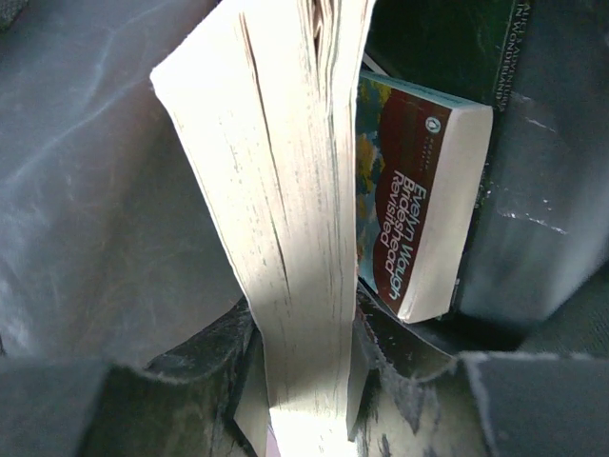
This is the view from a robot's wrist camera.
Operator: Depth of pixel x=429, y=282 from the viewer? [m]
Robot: 0.237
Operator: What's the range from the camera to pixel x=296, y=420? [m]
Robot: 0.110
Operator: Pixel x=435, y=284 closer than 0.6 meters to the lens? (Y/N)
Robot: Y.
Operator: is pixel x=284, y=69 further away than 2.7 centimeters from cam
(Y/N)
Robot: Y.
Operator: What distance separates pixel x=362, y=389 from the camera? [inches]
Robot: 3.3
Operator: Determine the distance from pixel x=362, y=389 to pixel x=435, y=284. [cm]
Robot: 16.9
